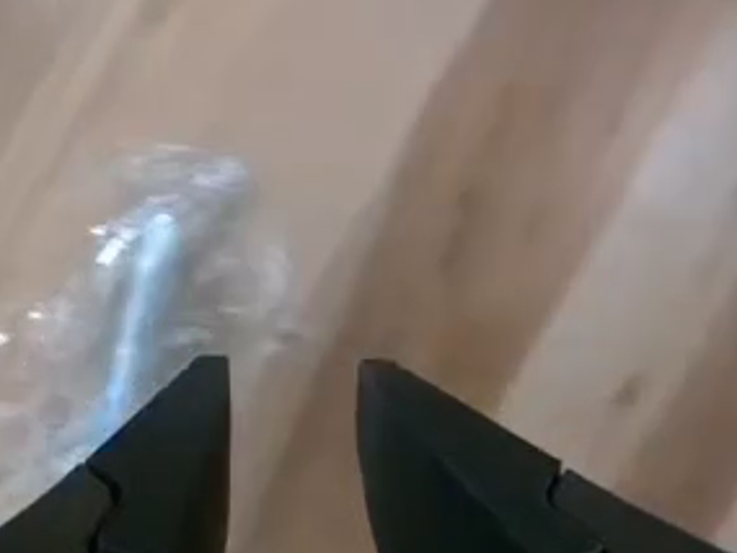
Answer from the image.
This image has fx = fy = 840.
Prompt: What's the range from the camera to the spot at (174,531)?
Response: about 6.4 centimetres

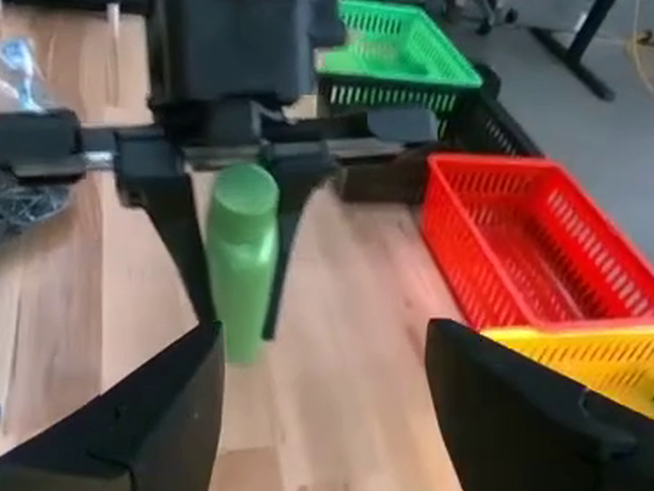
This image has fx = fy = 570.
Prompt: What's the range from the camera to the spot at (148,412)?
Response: about 6.7 centimetres

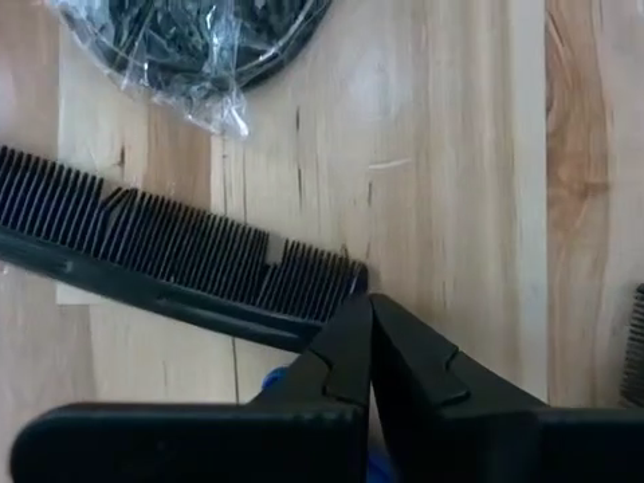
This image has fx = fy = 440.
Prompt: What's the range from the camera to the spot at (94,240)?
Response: about 10.9 centimetres

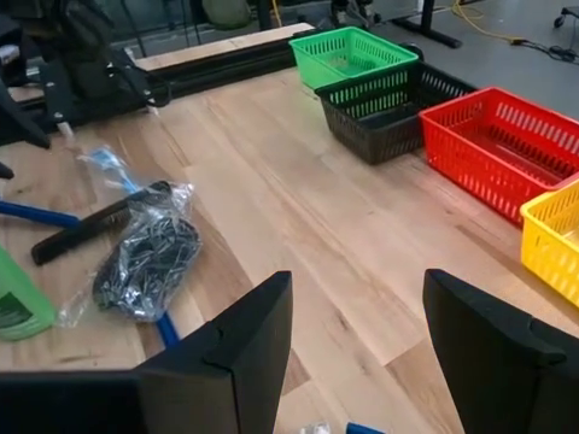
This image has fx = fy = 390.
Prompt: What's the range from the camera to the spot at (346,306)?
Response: about 28.9 centimetres

